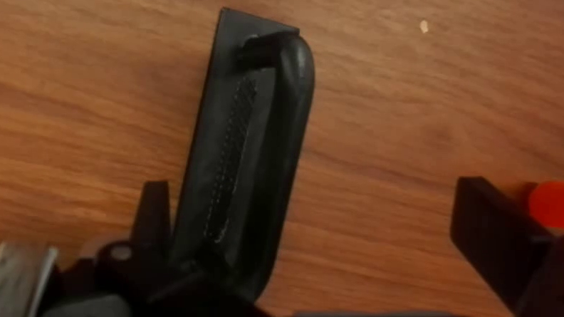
more remote of pixel (290, 297) and pixel (129, 42)	pixel (290, 297)
extra depth of pixel (560, 184) over pixel (292, 20)	42 mm
pixel (504, 85) camera range	263 mm
